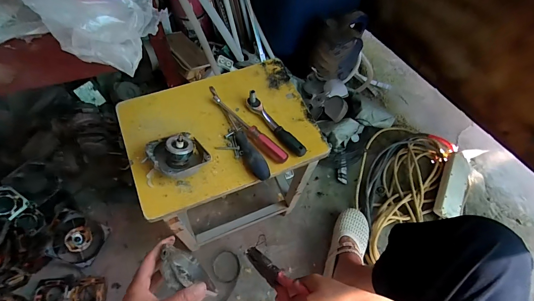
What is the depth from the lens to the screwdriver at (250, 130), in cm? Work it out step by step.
Opposite edges: (209, 88), (287, 159)
Physical size across the line of sight ≈ 19.0 cm
Size in pixels = √((287 - 209)² + (159 - 88)²) = 105 px
Focal length ≈ 310 px
Distance from the camera = focal length · physical size / size in pixels = 310 · 19.0 / 105 = 56.1 cm
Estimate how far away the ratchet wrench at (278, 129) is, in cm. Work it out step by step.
Opposite edges: (248, 96), (302, 156)
Physical size across the line of sight ≈ 14.3 cm
Size in pixels = √((302 - 248)² + (156 - 96)²) = 81 px
Distance from the camera = focal length · physical size / size in pixels = 310 · 14.3 / 81 = 54.7 cm
